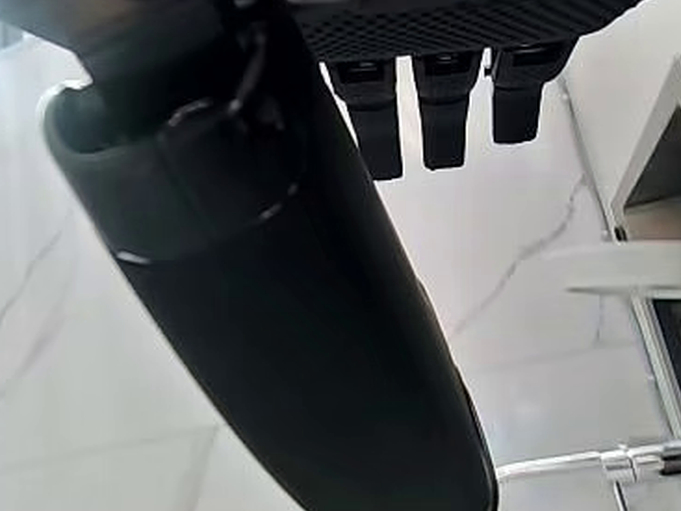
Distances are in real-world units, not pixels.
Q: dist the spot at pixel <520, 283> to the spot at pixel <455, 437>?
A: Looks like 78.5 centimetres.
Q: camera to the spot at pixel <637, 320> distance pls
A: Somewhere near 75.2 centimetres.
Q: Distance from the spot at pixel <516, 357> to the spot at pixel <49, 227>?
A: About 93.0 centimetres apart.
